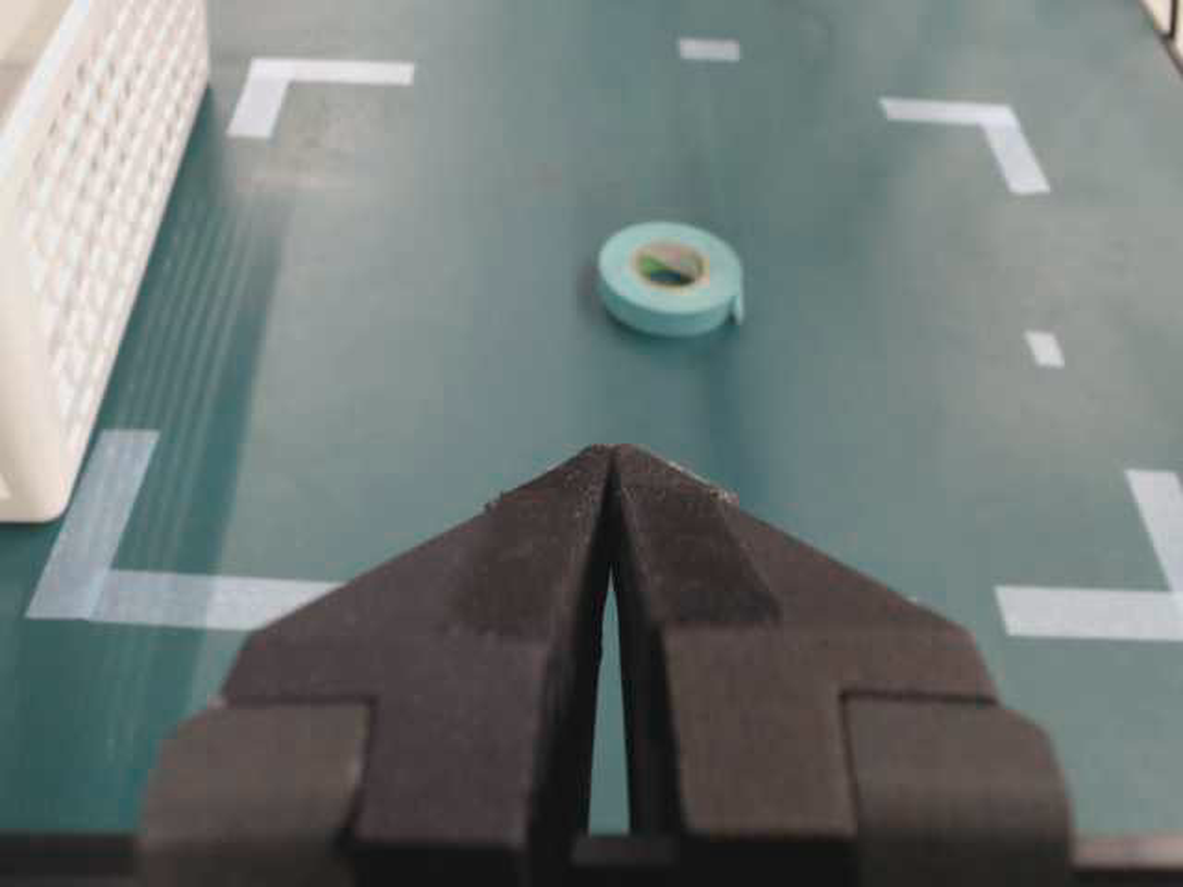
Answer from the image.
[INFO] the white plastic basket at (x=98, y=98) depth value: 14.2 inches
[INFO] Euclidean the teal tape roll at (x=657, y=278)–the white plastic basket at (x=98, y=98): 7.8 inches
